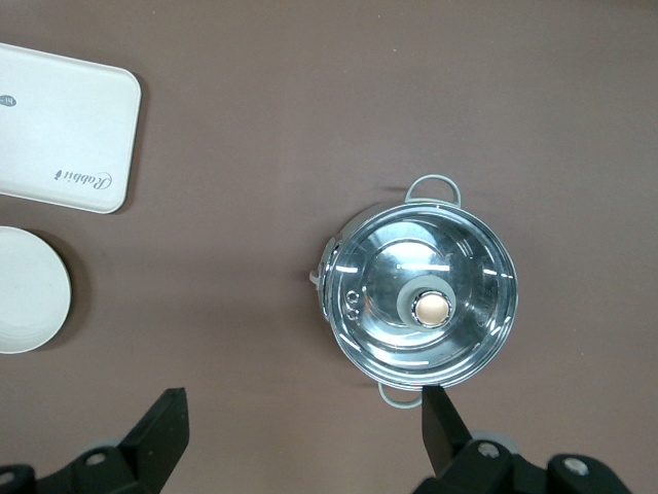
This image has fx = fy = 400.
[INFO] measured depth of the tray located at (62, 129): 60.5 centimeters
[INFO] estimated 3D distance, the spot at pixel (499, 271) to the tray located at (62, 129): 67.4 centimeters
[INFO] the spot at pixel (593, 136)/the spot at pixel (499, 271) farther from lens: the spot at pixel (593, 136)
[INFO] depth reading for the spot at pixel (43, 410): 64.9 centimeters
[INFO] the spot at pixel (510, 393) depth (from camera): 64.8 centimeters
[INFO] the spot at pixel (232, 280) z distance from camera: 63.0 centimeters
